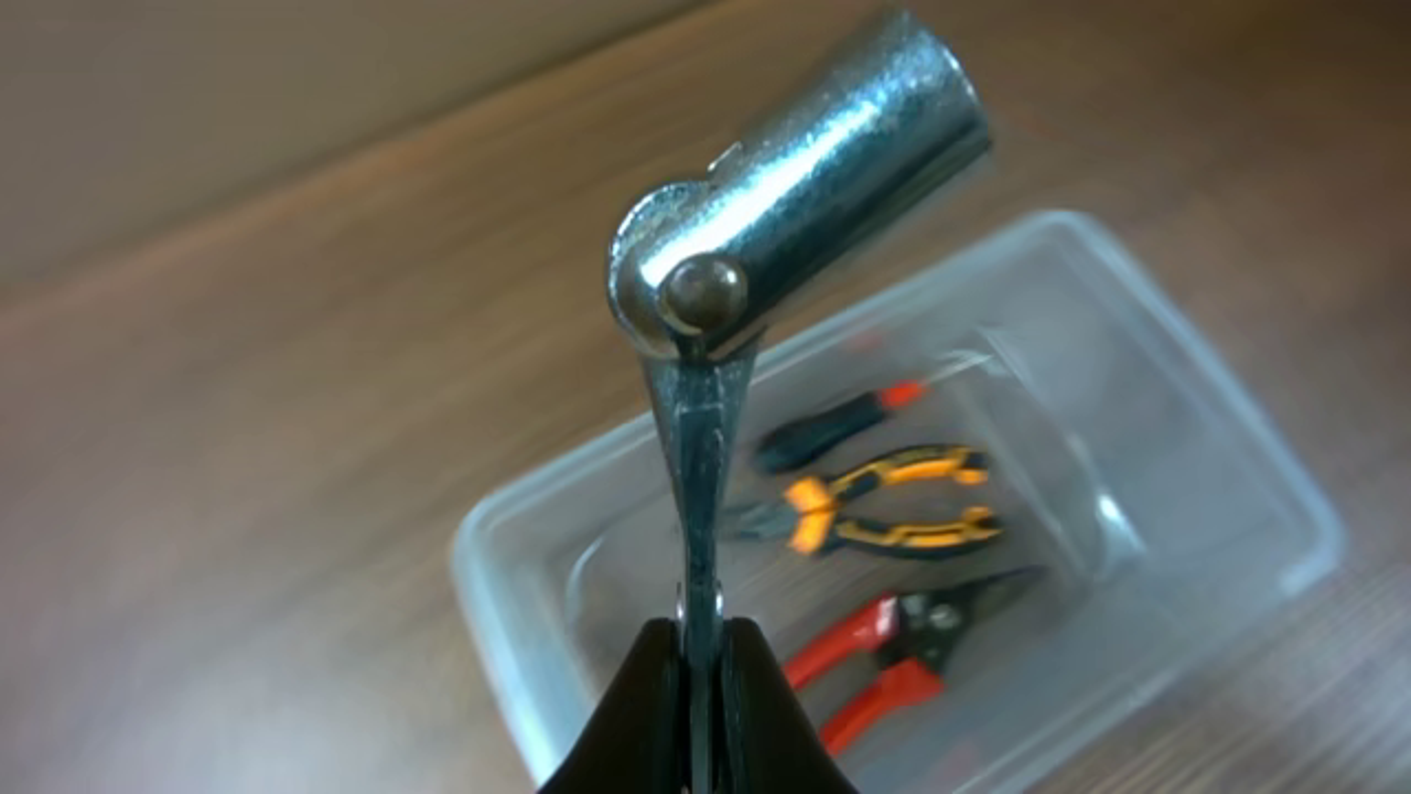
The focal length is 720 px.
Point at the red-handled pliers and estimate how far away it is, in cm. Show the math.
Location: (909, 627)
Edge pixels: (895, 594), (942, 671)
Size in pixels = √((942 − 895)² + (671 − 594)²) = 90 px
Actual size ≈ 4.1 cm
Depth = focal length × actual size / size in pixels = 720 × 4.1 / 90 = 32.8 cm
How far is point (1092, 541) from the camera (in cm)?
37.7
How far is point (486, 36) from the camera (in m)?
0.428
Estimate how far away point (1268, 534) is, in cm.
38.1
